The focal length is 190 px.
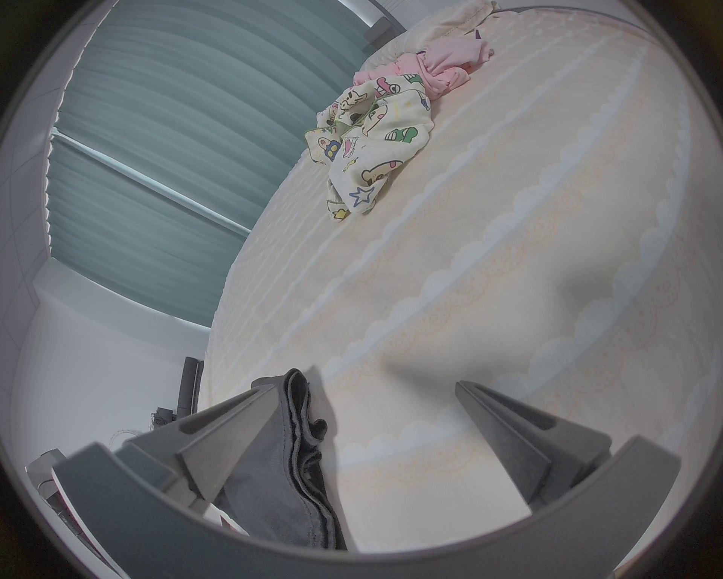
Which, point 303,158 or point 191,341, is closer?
point 303,158

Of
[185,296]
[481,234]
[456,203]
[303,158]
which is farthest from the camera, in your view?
[185,296]

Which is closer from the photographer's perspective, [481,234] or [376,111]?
[481,234]

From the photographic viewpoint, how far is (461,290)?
0.372ft

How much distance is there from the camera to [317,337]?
7.96 inches

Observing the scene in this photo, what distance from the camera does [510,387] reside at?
0.075 m

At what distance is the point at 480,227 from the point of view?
0.116 meters

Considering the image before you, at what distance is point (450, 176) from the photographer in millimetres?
147

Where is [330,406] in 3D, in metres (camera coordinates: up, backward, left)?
(-0.102, -0.154, 0.026)

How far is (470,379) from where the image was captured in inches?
3.59

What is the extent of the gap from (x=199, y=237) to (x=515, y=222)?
205.7 cm

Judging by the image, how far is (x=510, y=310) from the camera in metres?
0.088

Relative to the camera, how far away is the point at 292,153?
1.207 meters

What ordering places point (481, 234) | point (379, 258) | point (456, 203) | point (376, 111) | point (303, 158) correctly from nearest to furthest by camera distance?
point (481, 234) < point (456, 203) < point (379, 258) < point (376, 111) < point (303, 158)

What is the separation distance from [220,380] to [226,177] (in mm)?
1430

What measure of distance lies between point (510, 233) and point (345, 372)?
15.9 cm

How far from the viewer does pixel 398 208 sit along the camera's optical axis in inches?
7.19

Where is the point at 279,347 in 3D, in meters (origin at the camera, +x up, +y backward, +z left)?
(-0.082, -0.260, 0.116)

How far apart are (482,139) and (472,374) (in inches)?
7.68

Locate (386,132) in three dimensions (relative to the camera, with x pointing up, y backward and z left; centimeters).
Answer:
(20.3, -20.9, -3.3)

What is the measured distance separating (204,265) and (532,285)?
2.245 m

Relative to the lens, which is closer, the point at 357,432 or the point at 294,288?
the point at 357,432

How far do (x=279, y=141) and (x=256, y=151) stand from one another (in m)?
0.178
